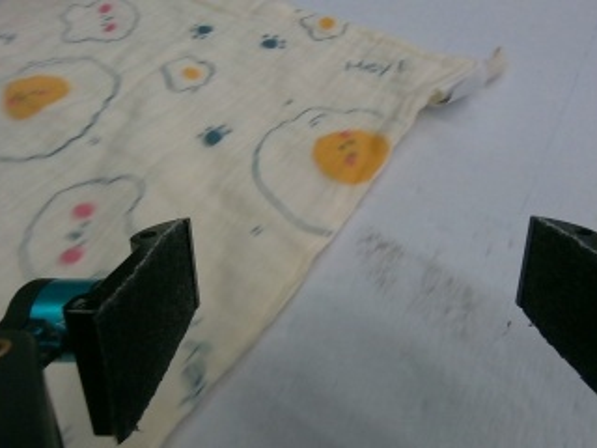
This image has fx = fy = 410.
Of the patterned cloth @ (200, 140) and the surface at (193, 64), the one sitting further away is the surface at (193, 64).
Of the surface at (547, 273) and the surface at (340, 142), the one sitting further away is the surface at (340, 142).
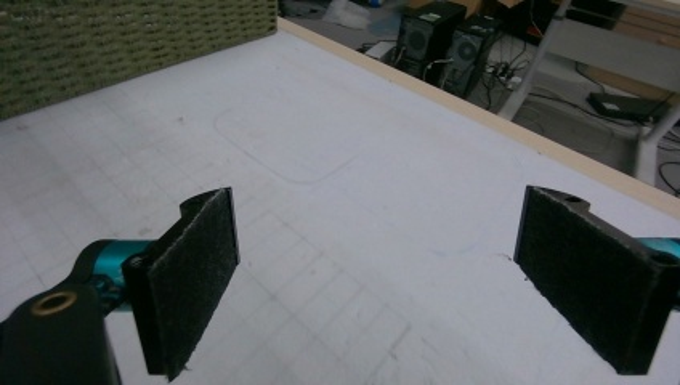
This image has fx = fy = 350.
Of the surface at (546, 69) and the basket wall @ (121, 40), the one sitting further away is the surface at (546, 69).
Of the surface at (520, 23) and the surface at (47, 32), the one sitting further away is the surface at (520, 23).
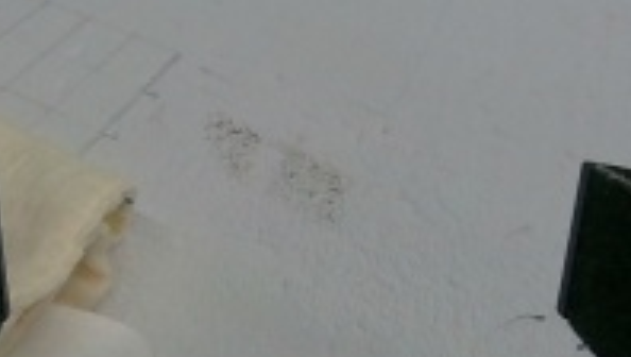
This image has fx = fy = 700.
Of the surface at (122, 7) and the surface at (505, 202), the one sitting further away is the surface at (122, 7).
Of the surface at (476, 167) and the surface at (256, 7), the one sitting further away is the surface at (256, 7).
